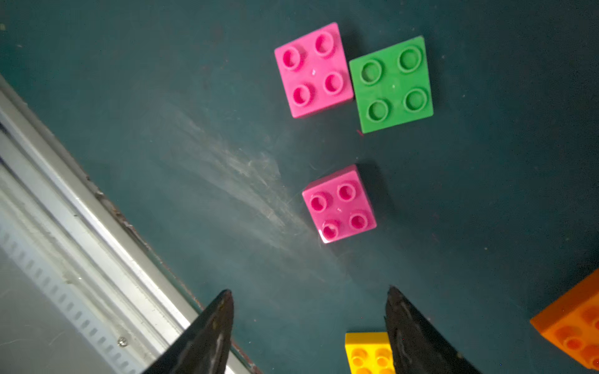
**Question:** Along the approach axis only, how far from the fingertips to the pink brick at (312, 69), in centimetres?
**Answer:** 5.3

**Question:** Gripper-to-green brick at (391, 83) alignment offset, please. (in centimetres) Use signs: + is right and down.
**Answer:** (4.1, -8.4)

**Question:** Which direction along each gripper axis, and how far, to get the fingertips on the yellow brick at (367, 352), in centimetres? Positive means right and down and forward.
**Answer:** (4.6, 7.4, 1.9)

**Question:** Is the gripper going to be short of the green brick at (391, 83) even after moving 10 cm in the direction it points?
**Answer:** No.

